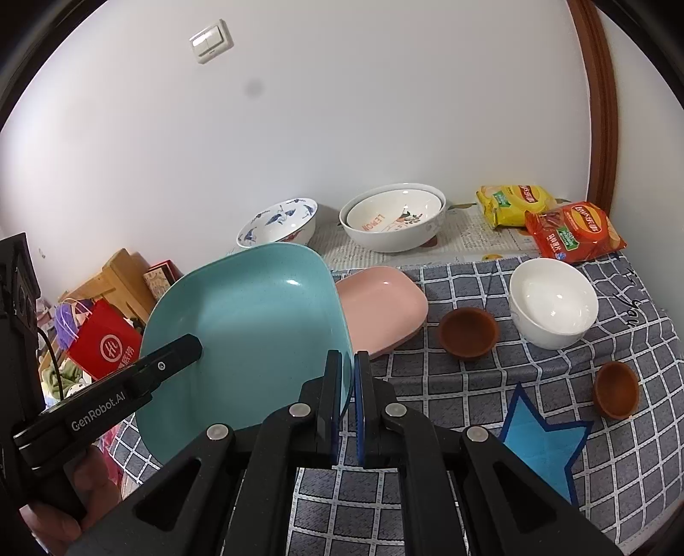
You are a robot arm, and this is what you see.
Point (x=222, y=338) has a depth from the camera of 169 mm.
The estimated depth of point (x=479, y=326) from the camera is 282 mm.
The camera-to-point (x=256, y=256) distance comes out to 183 mm.
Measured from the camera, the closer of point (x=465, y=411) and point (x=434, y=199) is point (x=465, y=411).
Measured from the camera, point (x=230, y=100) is 422 mm away.
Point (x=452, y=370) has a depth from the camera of 272 mm.
